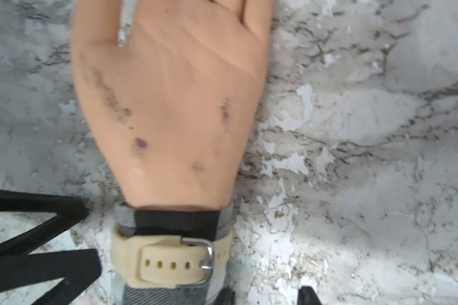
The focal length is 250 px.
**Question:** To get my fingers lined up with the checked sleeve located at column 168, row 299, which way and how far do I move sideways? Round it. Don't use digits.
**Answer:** left four centimetres

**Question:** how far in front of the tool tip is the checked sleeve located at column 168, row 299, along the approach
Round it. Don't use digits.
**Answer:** one centimetre

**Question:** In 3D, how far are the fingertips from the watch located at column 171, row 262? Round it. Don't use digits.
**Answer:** four centimetres

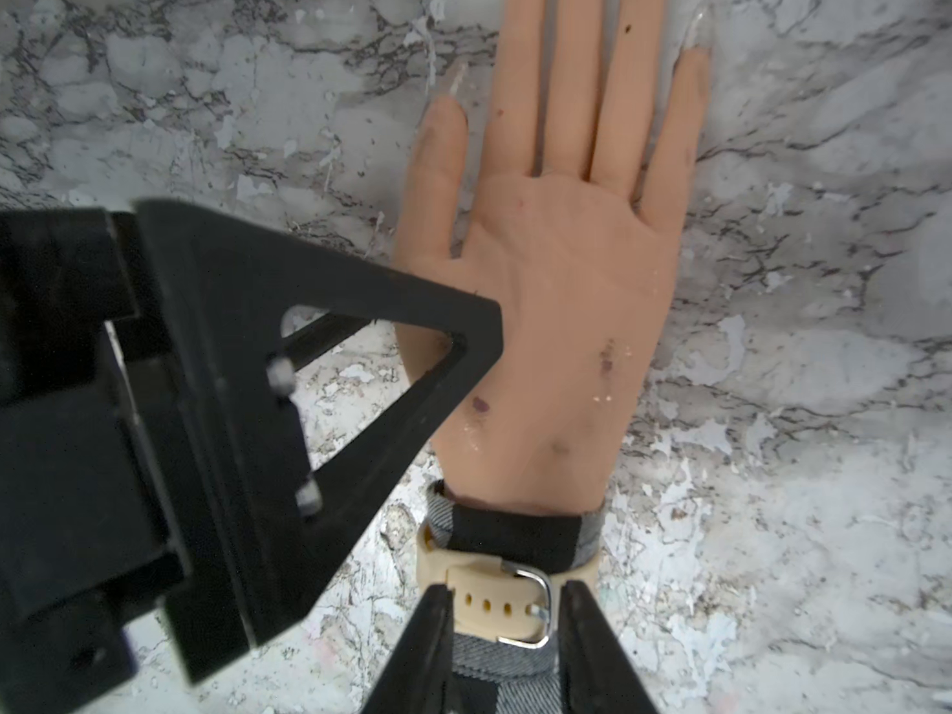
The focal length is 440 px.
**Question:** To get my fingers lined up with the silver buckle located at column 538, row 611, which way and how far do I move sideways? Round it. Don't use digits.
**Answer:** right one centimetre

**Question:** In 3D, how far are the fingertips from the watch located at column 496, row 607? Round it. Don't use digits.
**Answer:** two centimetres

